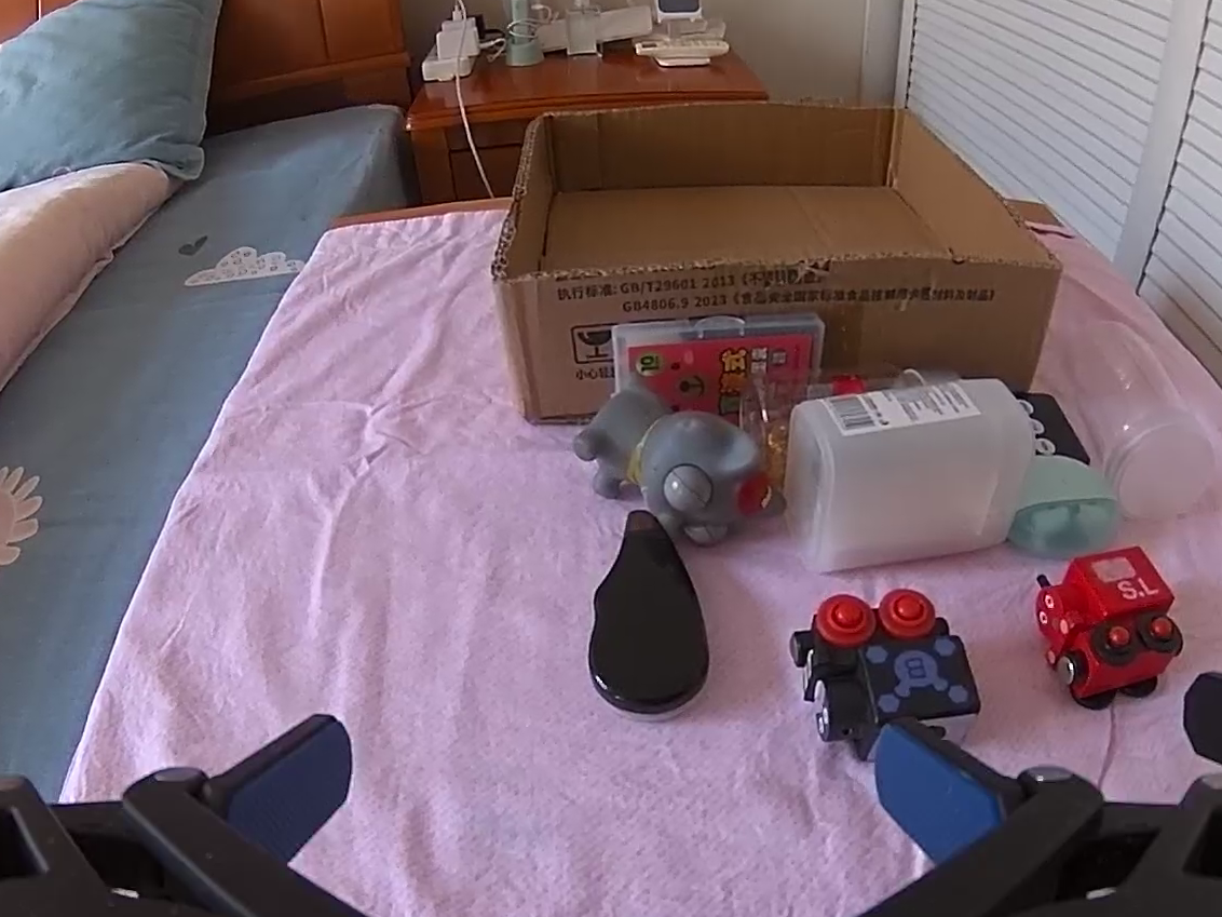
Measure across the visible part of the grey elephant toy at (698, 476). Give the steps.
Actual size ≈ 7.5 cm
Edges: (594, 419), (768, 514)
Apparent size = √((768 - 594)² + (514 - 419)²) = 198 px
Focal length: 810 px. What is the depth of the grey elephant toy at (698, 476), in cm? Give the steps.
Distance from the camera = focal length · actual size / apparent size = 810 · 7.5 / 198 = 30.7 cm
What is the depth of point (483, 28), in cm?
109.1
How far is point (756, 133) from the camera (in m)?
0.491
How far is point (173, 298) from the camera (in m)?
0.668
